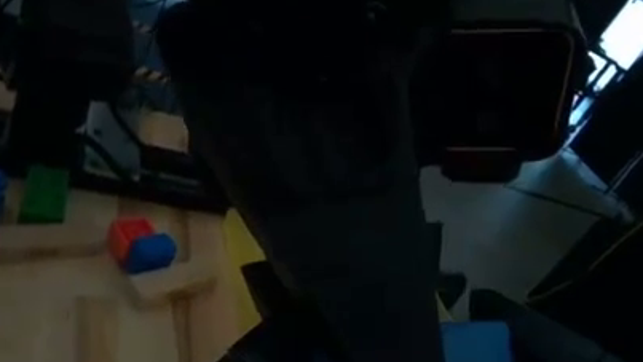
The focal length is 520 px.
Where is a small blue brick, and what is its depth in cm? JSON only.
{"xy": [152, 249], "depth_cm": 42.7}
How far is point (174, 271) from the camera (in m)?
0.441
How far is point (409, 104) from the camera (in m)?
0.101
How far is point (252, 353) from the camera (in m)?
0.075
